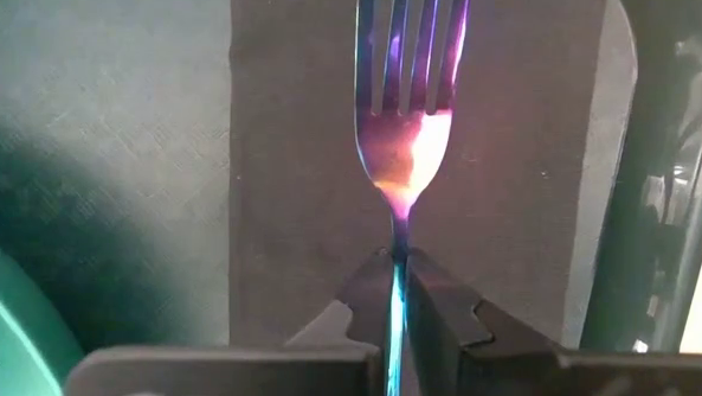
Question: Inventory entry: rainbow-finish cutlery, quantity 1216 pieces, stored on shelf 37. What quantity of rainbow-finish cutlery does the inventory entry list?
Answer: 1216 pieces

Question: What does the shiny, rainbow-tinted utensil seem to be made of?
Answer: Polished metal

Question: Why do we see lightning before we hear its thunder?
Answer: Light travels through air much faster than sound does.

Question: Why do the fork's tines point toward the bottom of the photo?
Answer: They don't; the tines point toward the top of the photo.

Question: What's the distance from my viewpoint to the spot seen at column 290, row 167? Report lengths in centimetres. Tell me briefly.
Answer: Somewhere near 12.5 centimetres.

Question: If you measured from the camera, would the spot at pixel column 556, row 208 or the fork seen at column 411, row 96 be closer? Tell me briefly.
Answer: the fork seen at column 411, row 96

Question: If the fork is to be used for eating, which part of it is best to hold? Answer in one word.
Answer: Handle

